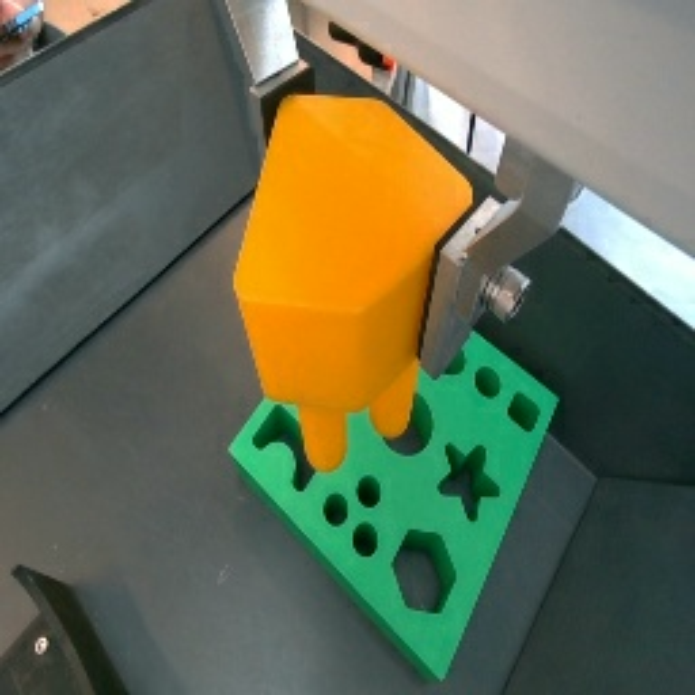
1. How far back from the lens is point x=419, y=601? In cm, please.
38.6
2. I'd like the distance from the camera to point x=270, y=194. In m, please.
0.120
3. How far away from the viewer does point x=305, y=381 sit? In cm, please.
12.8
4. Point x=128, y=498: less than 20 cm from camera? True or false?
false
